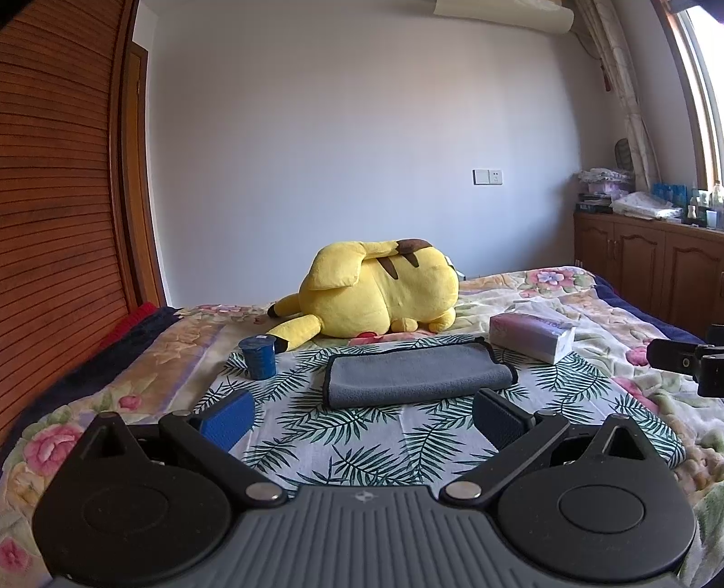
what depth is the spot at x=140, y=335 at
Measured from the camera, the spot at x=140, y=335 is 72.8 cm away.

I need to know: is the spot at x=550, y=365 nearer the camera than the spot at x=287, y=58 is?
Yes

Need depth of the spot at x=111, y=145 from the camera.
Looking through the camera, the spot at x=111, y=145 is about 70.0 cm away.

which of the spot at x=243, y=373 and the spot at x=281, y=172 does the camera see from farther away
Between the spot at x=243, y=373 and the spot at x=281, y=172, the one lying at greater depth is the spot at x=281, y=172.

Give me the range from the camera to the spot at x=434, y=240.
Measured from the camera, the spot at x=434, y=240 is 179.9 cm away.

